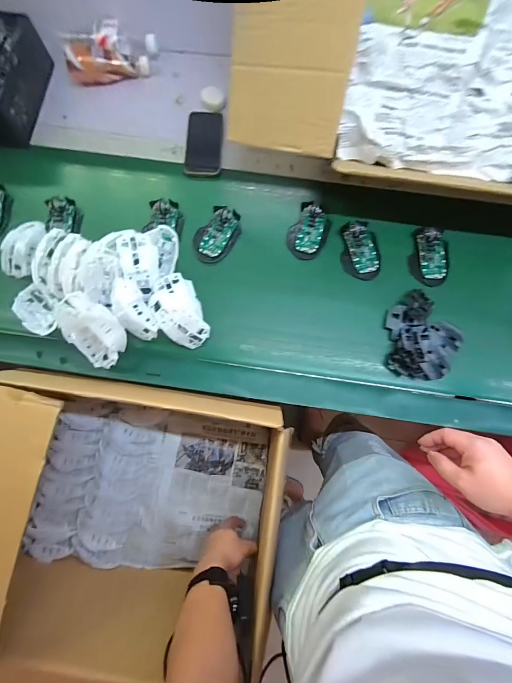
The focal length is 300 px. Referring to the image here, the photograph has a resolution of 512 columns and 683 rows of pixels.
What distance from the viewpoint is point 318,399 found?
0.521 metres

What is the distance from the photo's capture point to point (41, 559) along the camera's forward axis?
606 millimetres

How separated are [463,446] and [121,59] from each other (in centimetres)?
94.2

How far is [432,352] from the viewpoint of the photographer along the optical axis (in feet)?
1.708

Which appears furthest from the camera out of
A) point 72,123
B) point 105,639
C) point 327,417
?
point 327,417

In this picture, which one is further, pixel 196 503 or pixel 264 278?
pixel 196 503

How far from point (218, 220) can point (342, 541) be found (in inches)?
22.10

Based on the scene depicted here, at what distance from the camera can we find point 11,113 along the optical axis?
1.823 ft

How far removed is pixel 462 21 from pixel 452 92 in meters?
0.078

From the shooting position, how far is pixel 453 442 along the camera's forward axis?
40.9 cm

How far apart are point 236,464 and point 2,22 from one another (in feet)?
3.336

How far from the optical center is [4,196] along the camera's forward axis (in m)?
0.595

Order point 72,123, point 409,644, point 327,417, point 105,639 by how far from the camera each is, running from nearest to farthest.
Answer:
1. point 409,644
2. point 105,639
3. point 72,123
4. point 327,417

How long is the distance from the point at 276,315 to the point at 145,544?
57.2cm

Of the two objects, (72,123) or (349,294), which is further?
(72,123)

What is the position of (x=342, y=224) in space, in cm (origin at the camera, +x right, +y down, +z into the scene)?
(16.7, -22.5, 58.0)

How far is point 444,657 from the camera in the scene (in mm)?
207

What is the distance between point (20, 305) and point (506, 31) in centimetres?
86.8

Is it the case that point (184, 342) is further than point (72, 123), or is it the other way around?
point (72, 123)

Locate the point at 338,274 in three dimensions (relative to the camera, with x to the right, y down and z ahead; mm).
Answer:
(156, -126, 569)

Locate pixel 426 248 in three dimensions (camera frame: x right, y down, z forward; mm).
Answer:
(323, -176, 572)

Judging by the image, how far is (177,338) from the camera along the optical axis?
51.3 cm

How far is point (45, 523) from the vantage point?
62.6cm
